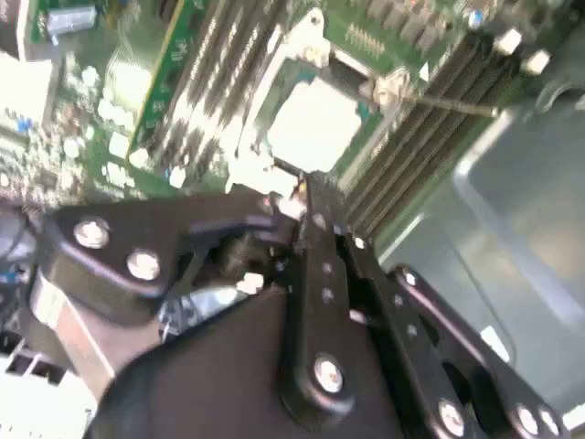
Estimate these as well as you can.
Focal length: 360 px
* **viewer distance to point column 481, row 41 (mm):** 175
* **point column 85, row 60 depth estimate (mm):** 179
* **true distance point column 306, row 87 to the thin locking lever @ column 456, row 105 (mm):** 81
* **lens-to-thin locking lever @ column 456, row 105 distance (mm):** 193
